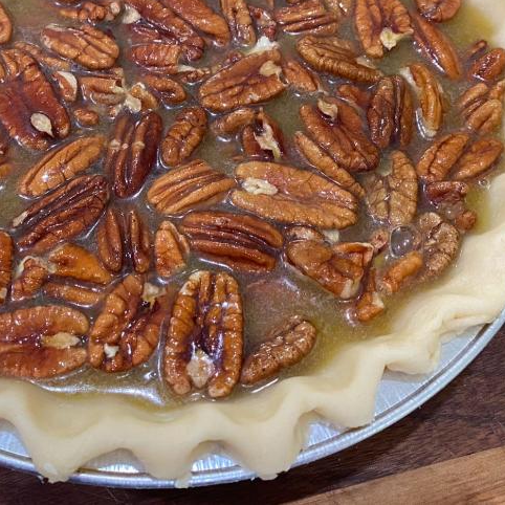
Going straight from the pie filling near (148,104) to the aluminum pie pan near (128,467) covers 4 in.
